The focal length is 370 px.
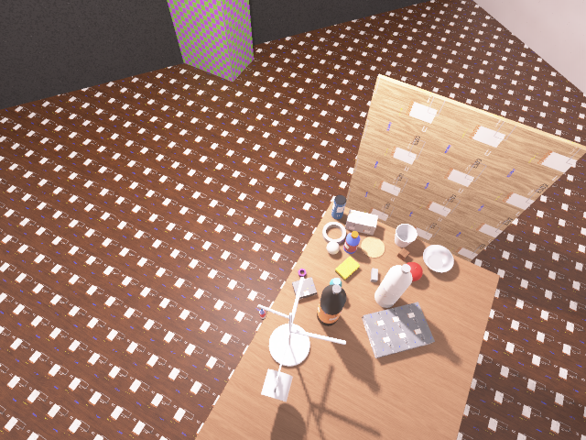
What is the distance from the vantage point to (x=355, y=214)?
1652 mm

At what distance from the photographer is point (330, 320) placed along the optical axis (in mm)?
1400

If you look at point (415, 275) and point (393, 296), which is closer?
point (393, 296)

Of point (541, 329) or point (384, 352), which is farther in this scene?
point (541, 329)

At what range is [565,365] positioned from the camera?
89.87 inches

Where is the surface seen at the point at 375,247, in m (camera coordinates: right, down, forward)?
(0.369, 0.124, 1.647)

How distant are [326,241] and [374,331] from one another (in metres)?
0.436

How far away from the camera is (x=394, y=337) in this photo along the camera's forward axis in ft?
4.667

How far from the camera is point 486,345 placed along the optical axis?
2335 millimetres

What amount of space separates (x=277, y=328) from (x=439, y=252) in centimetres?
78.1

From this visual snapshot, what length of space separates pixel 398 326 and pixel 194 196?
76.17 inches

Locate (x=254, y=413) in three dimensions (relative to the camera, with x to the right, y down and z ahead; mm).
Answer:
(-138, 687, 1313)

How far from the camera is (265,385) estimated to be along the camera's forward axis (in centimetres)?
121.5

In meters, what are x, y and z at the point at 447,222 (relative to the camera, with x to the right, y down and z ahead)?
(0.844, 0.013, 2.024)

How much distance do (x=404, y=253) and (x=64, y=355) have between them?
210.3 cm

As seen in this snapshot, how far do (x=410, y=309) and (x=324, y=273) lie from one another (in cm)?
37.4

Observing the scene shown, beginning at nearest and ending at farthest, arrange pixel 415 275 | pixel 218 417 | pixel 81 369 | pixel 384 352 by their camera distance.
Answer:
pixel 218 417 < pixel 384 352 < pixel 415 275 < pixel 81 369

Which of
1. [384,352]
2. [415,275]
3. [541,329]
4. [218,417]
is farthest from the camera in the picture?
[541,329]

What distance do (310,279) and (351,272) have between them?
0.571 feet

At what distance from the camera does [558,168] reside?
1454 mm

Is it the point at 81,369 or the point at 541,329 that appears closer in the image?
the point at 81,369

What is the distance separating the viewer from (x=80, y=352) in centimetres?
227.0

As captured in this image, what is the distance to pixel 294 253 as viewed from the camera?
2632 mm
